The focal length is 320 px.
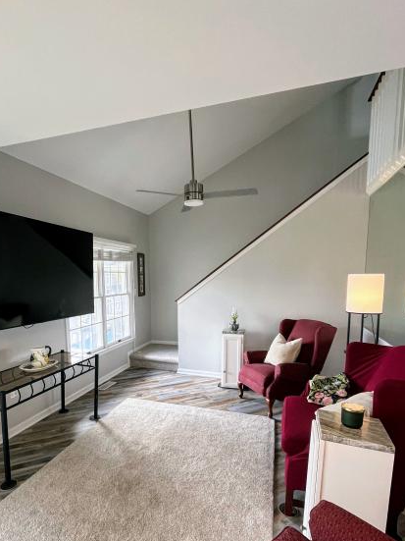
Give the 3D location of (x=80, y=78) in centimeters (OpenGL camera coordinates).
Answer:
(-55, 84, -150)

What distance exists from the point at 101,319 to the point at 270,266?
8.18ft

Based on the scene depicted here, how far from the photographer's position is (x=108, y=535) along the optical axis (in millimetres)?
1613

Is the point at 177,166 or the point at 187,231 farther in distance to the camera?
the point at 187,231

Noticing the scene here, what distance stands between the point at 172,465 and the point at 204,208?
14.8 ft

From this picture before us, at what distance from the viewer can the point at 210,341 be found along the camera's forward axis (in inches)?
183

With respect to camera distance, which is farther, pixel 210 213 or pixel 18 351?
pixel 210 213

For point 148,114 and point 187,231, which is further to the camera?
point 187,231

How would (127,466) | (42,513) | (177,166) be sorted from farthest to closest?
(177,166) > (127,466) > (42,513)

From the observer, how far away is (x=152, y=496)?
1968mm

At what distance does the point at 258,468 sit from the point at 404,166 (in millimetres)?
3213

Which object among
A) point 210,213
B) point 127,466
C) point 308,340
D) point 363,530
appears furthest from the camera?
point 210,213

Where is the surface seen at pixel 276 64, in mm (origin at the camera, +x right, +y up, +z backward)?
(296, 844, -1496)

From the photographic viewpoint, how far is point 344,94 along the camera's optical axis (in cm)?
565

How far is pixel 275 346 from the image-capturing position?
3.76 m

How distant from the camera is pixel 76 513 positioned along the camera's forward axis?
5.78 ft

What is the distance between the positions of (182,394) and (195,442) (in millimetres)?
1202

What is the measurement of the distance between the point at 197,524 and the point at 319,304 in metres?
3.17

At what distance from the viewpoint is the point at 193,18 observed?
122cm

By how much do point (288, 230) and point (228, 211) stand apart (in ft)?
5.76

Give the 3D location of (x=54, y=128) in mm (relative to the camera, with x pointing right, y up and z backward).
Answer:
(-892, 828, -1945)

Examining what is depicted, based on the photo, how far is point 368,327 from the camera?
13.6 ft

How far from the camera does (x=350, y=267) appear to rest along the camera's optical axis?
4247mm
